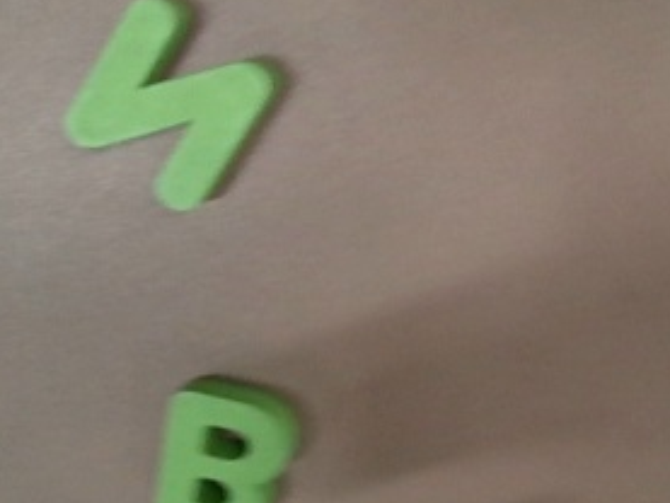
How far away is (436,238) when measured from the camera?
18.4cm

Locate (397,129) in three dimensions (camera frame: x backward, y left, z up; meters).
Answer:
(-0.180, -0.012, 0.023)

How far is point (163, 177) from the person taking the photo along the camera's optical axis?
0.604 feet

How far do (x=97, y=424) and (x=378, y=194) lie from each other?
80 mm

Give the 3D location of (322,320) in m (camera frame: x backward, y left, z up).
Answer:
(-0.192, 0.002, -0.014)

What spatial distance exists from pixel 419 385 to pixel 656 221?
2.29 inches

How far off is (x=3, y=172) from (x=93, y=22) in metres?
0.036

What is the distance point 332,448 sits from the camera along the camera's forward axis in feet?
0.653

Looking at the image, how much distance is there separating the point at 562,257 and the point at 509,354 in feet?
0.074

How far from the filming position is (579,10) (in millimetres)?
168

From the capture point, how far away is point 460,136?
17.8 centimetres

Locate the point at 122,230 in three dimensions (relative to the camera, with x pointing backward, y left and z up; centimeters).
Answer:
(-19.6, 4.2, 0.4)

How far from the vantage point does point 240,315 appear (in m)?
0.196

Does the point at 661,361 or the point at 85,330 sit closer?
the point at 661,361

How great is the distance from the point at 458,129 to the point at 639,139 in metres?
0.034

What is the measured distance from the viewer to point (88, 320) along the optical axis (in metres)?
0.203

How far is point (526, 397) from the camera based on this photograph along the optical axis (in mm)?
188

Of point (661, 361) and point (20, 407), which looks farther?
point (20, 407)

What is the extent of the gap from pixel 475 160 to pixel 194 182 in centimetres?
5.3

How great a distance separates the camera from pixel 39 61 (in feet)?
0.627
